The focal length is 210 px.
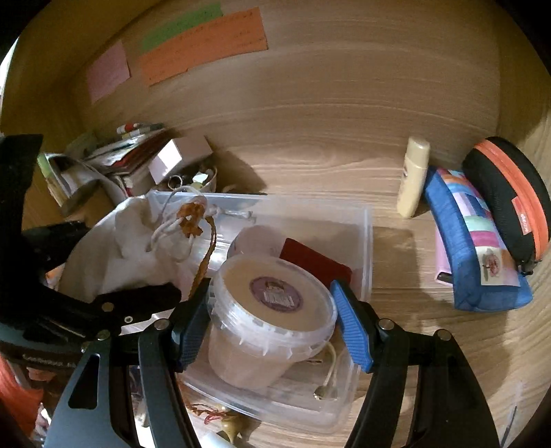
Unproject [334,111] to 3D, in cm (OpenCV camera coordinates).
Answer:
(7.5, -14.3, 22.3)

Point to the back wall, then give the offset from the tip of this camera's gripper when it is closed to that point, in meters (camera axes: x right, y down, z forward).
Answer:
[229,92], offset (-0.058, -0.217, 0.106)

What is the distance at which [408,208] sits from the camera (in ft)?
0.744

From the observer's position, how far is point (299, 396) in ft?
0.405

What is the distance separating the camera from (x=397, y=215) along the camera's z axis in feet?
0.807

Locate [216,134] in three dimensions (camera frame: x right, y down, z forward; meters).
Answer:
(-0.082, -0.139, 0.284)

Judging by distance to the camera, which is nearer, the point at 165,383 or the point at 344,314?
the point at 165,383

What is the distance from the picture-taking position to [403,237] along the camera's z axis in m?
0.218

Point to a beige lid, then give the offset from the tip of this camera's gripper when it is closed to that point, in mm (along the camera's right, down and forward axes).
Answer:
(272,303), offset (-1, -4, -39)

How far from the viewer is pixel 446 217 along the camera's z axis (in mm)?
159

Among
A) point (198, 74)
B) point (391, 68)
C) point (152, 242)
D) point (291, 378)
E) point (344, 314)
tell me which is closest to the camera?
point (344, 314)

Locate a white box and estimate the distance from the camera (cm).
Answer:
(179, 157), 24.0 cm

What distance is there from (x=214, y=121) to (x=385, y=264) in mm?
286

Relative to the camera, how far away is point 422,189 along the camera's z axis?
0.200 metres

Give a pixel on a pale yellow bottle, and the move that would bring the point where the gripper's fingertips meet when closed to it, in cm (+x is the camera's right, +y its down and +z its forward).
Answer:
(413, 176), offset (15.7, -9.6, 6.6)

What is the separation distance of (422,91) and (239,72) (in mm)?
225

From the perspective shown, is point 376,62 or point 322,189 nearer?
point 376,62

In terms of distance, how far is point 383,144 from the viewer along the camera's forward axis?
0.755 feet

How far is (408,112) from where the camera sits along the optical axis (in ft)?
0.622

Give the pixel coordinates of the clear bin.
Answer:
(365, 248)

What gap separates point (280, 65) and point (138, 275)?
25.4 centimetres

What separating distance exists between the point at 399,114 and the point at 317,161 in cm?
13.0

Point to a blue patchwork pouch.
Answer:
(475, 248)
